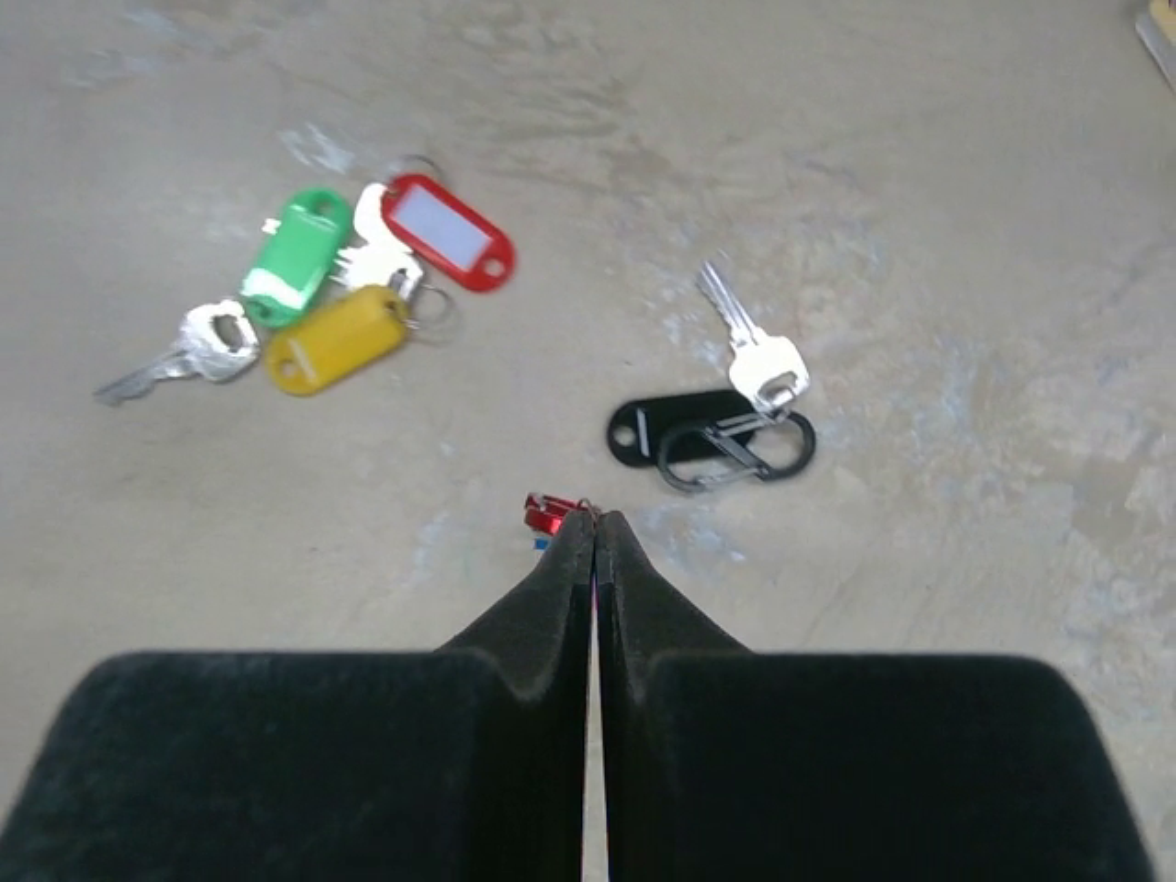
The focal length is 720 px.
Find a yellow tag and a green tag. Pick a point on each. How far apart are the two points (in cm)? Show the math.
Yellow tag: at (357, 329), depth ≈ 22.8 cm
Green tag: at (296, 261), depth ≈ 23.0 cm
Gap in the image plane ≈ 3.0 cm
Depth gap = 23.0 - 22.8 = 0.2 cm
Total distance = √(gap in the image plane² + depth gap²) = √(3.0² + 0.2²) = 3.0 cm
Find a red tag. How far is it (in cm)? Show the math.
Location: (423, 212)
Edge pixels: (388, 188), (507, 278)
Apparent span = √((507 - 388)² + (278 - 188)²) = 149 px
Real span ≈ 4.8 cm
Distance from the camera = focal length × real span / apparent span = 720 × 4.8 / 149 = 23.2 cm
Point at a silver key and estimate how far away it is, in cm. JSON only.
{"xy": [203, 353], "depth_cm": 23.1}
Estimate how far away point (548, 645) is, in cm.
8.1
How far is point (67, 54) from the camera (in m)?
0.236
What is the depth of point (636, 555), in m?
0.117
